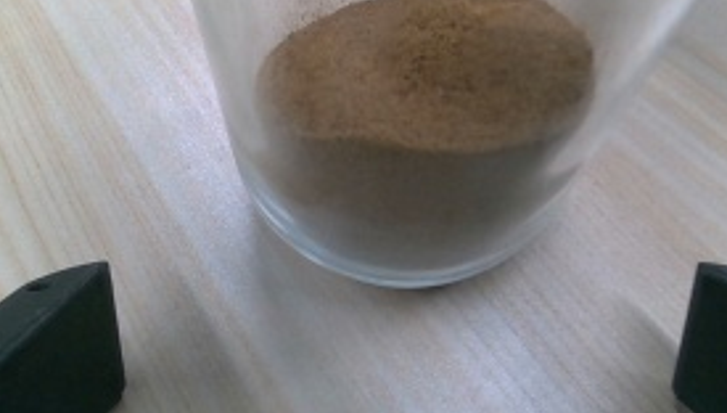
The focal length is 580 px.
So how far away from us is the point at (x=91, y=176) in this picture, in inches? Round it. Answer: About 6 inches from the camera.
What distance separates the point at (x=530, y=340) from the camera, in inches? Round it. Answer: Its depth is about 5 inches.
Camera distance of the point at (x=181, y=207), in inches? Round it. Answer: The depth is 6 inches.
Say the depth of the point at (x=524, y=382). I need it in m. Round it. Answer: Estimated at 0.12 meters.
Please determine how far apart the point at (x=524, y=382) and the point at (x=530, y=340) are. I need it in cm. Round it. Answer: It comes to 1 centimeter.
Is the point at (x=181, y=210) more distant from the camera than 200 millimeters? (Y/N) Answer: N
